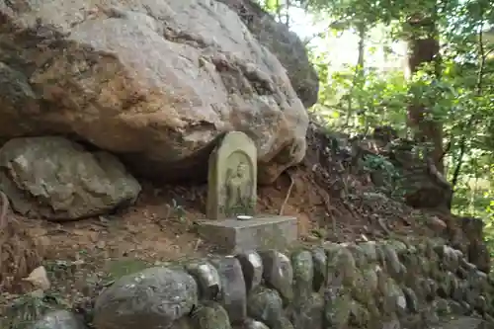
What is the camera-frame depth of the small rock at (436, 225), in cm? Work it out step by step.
Edge pixels: (427, 217), (445, 230)
Actual size parallel to the image plane ≈ 24.3 cm
Apparent size = √((445 − 427)² + (230 − 217)²) = 22 px
Focal length ≈ 510 px
Distance from the camera = focal length × actual size / apparent size = 510 × 24.3 / 22 = 563.3 cm
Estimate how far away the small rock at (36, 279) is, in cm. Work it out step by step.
Edge pixels: (31, 271), (48, 289)
Actual size parallel to the image plane ≈ 12.2 cm
Apparent size = √((48 − 31)² + (289 − 271)²) = 25 px
Distance from the camera = focal length × actual size / apparent size = 510 × 12.2 / 25 = 248.9 cm
